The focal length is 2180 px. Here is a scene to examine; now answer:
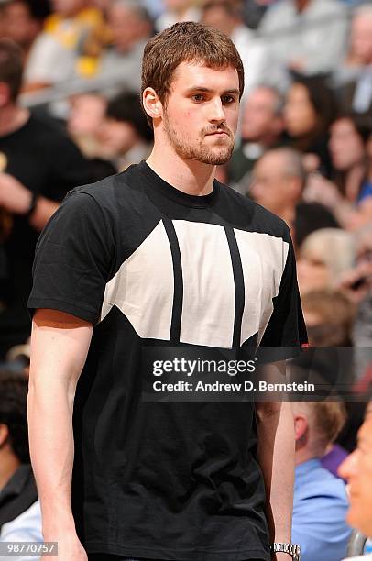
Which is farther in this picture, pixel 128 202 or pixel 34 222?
pixel 34 222

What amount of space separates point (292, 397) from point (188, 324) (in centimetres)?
71

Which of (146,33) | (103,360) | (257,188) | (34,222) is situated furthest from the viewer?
(146,33)

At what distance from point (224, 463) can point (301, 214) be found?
25.4 feet

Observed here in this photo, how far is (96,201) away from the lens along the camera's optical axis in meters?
4.75

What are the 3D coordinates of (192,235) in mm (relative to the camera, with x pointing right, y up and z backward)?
(15, 101, -4859)

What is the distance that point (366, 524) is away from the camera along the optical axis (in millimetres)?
3912

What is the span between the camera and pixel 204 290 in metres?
4.80

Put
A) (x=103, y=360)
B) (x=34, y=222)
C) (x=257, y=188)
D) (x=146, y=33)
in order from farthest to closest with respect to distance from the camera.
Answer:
(x=146, y=33), (x=257, y=188), (x=34, y=222), (x=103, y=360)

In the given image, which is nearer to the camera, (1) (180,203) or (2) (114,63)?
(1) (180,203)

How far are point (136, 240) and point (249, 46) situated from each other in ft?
36.3

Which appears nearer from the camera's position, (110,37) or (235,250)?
(235,250)

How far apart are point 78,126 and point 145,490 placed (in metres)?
11.9

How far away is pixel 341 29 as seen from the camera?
14906 mm

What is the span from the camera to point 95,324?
4.71 m

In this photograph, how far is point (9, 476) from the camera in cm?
770

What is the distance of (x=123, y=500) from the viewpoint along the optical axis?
4617 mm

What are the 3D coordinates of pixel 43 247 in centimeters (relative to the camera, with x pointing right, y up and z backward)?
(-31, 7, -471)

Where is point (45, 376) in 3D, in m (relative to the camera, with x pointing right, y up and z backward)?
(-0.29, -0.20, -4.54)

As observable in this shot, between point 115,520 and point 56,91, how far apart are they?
536 inches

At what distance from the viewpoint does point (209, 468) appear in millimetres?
4668

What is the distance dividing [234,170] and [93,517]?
1032cm

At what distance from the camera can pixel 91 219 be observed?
4691mm
